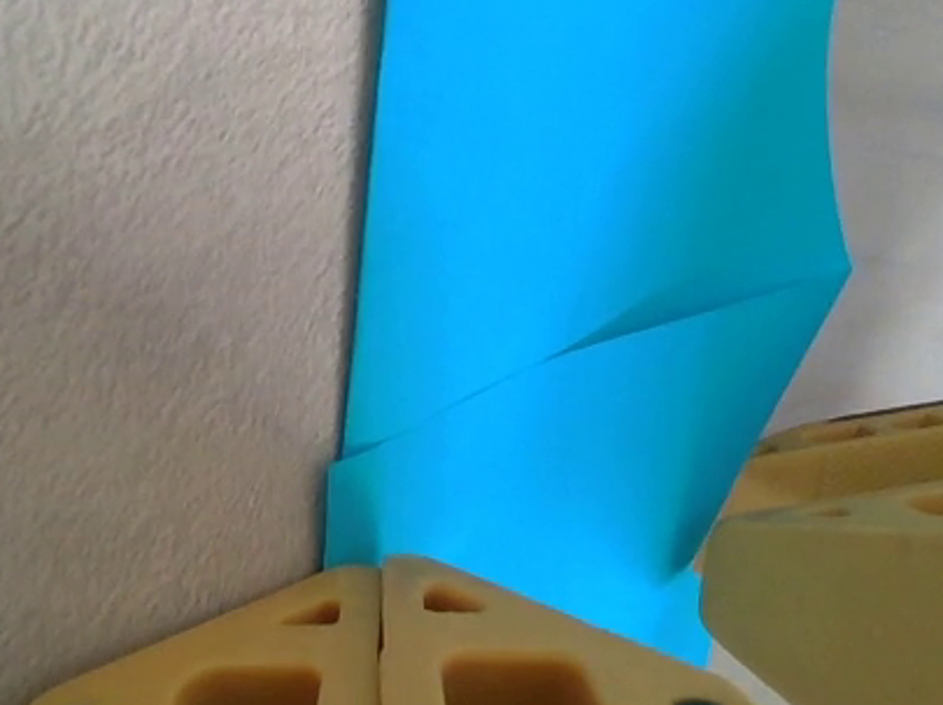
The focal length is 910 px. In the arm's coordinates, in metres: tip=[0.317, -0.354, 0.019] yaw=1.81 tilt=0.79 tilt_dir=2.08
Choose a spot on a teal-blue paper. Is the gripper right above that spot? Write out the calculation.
Teal-blue paper: at (606, 261)
Going straight down, the gripper lands at: (366, 593)
Gap right in the image: about 0.037 m
Gap up in the image: about 0.029 m
Image right, in the arm's axes = (cos(yaw), sin(yaw)) = (cos(1.81), sin(1.81)) = (-0.237, 0.972)
Image up, in the arm's axes = (-sin(yaw), cos(yaw)) = (-0.972, -0.237)
Move = gap right * image right + gap up * image up = 0.037 * (-0.237, 0.972) + 0.029 * (-0.972, -0.237) = (-0.037, 0.029) m
Goal = tip + move = (0.317, -0.354) + (-0.037, 0.029) = (0.280, -0.325) m
Length of the move = sqrt((-0.037)^2 + 0.029^2) = 0.047 m
Lined up (within 0.02 m)? 0.047 >= 0.02, so no
